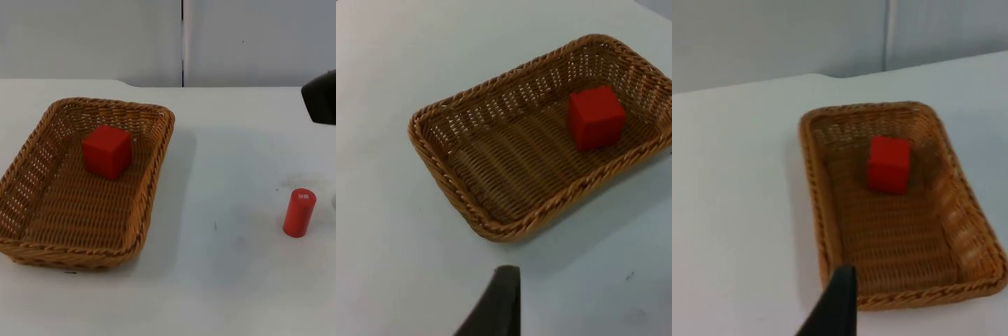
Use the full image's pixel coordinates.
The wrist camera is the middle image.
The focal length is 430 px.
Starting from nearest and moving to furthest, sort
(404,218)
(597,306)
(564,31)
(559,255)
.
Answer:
(597,306)
(559,255)
(404,218)
(564,31)

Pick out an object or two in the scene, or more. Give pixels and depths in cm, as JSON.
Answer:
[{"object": "cube", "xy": [597, 117], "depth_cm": 46.1}]

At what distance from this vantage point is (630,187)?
48.7 cm

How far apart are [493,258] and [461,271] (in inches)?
1.40

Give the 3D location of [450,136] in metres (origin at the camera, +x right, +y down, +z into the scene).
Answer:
(-0.062, -0.037, 0.503)

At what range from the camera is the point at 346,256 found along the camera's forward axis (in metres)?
0.45

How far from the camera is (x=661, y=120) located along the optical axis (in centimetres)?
51.3

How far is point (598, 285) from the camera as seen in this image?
1.364 feet

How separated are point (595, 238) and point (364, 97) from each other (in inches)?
14.10

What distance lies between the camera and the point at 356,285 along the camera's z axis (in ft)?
1.40

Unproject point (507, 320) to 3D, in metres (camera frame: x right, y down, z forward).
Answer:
(0.001, 0.029, 0.080)

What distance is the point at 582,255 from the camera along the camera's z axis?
43.6cm

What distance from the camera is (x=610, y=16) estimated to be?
69.4 centimetres

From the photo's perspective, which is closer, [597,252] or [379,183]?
[597,252]

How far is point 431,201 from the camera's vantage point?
483 millimetres

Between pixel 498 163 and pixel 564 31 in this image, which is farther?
pixel 564 31

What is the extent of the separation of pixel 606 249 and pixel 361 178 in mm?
290

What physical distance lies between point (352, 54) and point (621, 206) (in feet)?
1.46
